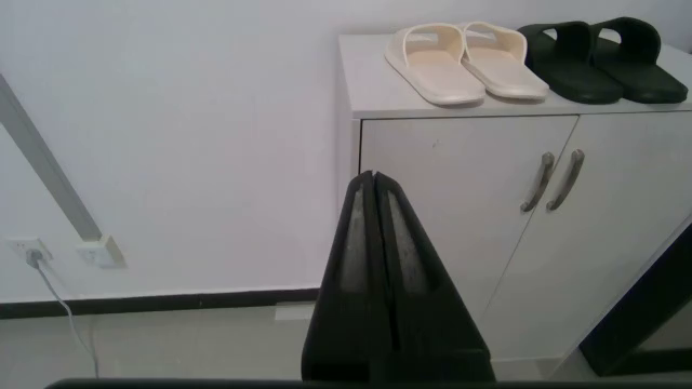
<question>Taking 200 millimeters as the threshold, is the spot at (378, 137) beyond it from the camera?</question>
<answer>Yes</answer>
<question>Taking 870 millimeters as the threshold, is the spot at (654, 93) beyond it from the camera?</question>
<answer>No</answer>
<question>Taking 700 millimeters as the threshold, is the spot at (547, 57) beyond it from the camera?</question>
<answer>No</answer>
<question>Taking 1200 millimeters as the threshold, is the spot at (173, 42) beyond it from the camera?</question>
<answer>No</answer>
